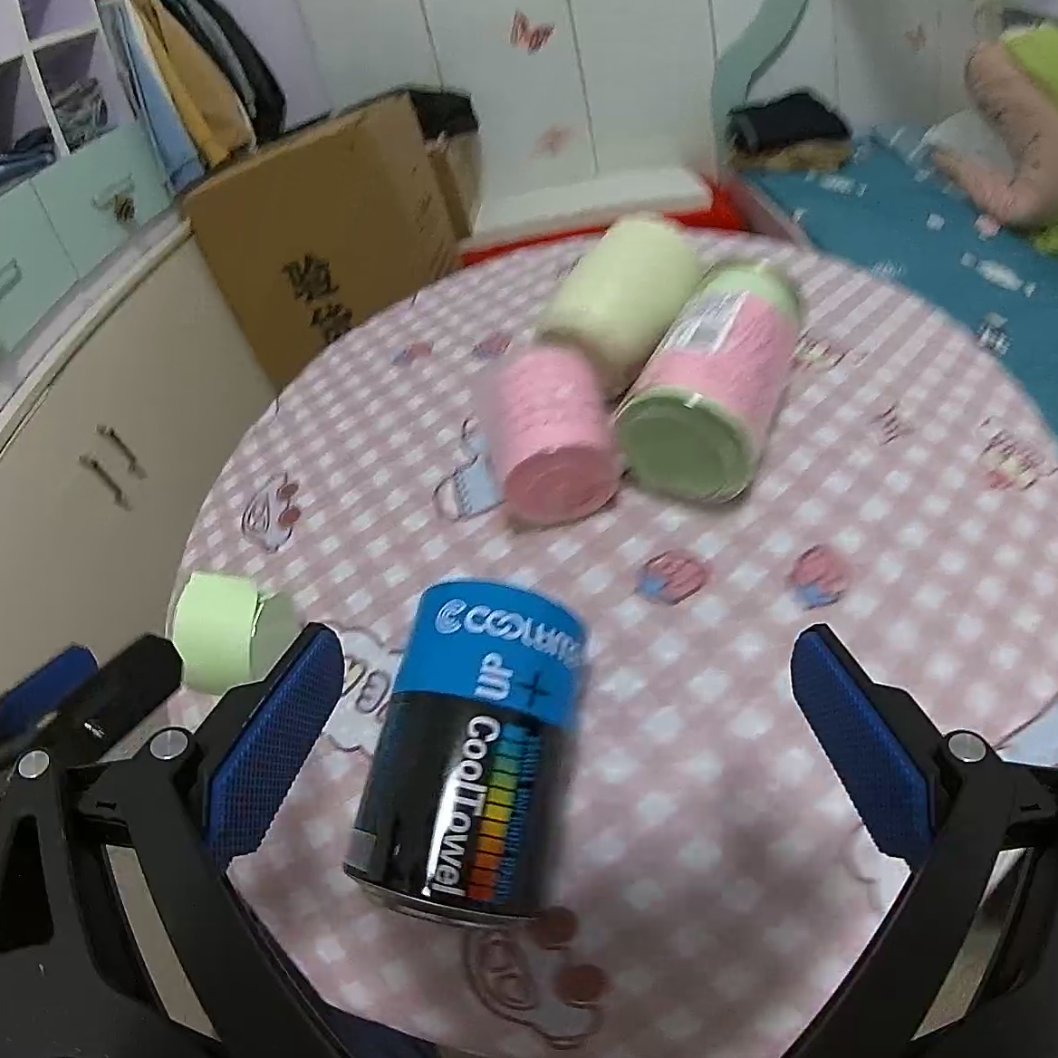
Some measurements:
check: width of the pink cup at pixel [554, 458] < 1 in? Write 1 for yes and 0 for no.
0
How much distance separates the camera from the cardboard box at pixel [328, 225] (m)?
0.902 m
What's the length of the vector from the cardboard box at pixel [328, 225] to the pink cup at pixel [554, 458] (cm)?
91.0 cm
